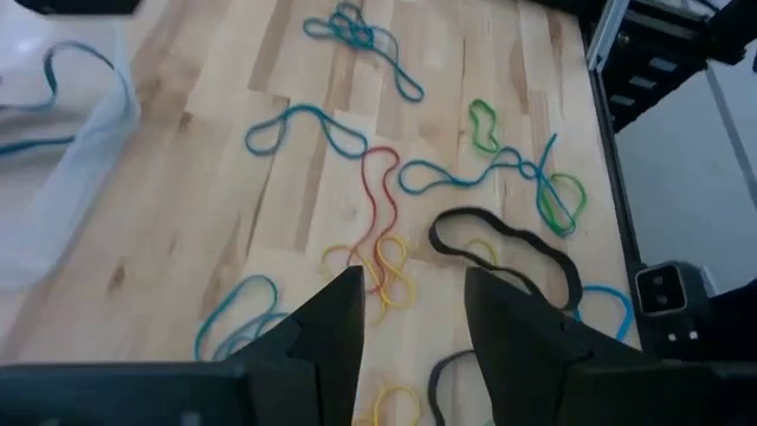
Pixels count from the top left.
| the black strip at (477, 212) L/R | right |
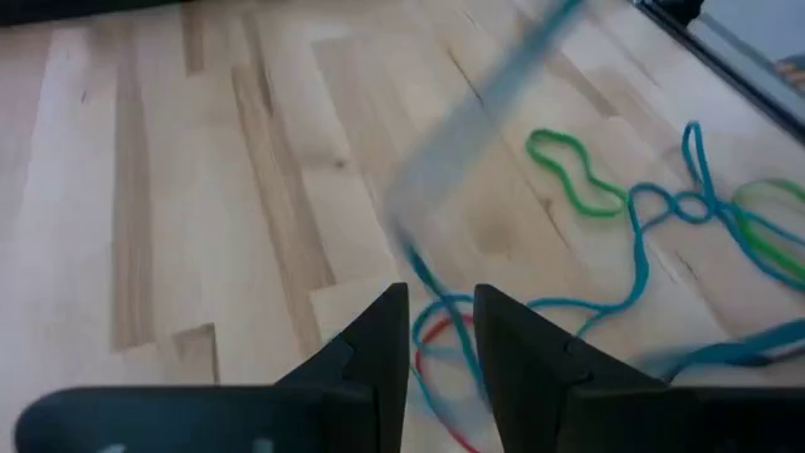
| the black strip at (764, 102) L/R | right |
